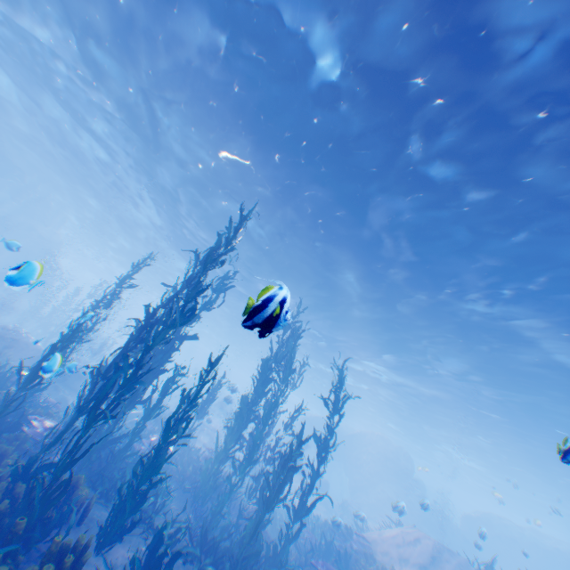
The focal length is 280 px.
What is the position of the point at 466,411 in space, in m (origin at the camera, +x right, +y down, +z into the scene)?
(15.10, 10.58, 23.75)

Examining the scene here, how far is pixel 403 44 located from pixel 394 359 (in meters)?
19.8

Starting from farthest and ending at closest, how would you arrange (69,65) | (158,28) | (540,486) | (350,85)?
(540,486) > (69,65) > (158,28) > (350,85)

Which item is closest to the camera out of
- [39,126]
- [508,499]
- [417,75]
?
[417,75]

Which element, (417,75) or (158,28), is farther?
(158,28)

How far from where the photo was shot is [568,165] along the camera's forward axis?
24.2 ft

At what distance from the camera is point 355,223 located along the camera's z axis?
41.2ft

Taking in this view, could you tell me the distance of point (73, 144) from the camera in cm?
1866

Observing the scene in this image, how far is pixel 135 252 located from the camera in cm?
3138

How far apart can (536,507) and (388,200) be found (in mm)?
53469

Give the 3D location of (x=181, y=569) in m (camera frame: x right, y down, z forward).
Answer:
(-2.42, 6.65, 6.66)

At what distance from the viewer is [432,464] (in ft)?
163

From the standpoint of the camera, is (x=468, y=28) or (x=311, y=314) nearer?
(x=468, y=28)

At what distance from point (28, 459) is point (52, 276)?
28937mm

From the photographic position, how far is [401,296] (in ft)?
49.9

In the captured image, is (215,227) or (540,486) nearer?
(215,227)

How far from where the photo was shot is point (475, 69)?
6.77 metres

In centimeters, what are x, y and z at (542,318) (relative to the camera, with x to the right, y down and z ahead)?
(1075, 139, 1188)

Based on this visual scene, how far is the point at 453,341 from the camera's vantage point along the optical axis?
16.3 meters

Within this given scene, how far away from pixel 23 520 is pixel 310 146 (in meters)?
12.0

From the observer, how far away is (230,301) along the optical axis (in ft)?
97.2

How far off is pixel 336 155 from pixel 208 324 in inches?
1479

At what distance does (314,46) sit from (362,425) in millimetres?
55328
